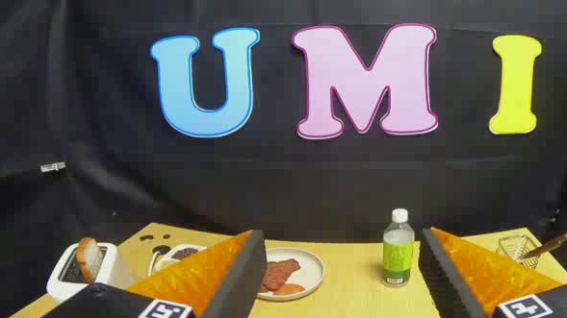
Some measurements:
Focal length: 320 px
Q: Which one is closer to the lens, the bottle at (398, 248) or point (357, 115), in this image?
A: bottle at (398, 248)
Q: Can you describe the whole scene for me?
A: A light wooden table stands in front of a black cloth backdrop with large colourful letters on it. On the table are a white toaster, plates of food, a bottle and a wire basket. Two dark gripper fingers with orange inner parts reach in from the bottom of the view.
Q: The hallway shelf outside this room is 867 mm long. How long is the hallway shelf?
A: The hallway shelf is 867 mm long.
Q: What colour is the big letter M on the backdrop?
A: Light pink or lilac.
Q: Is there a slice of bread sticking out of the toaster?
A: Yes, there is.
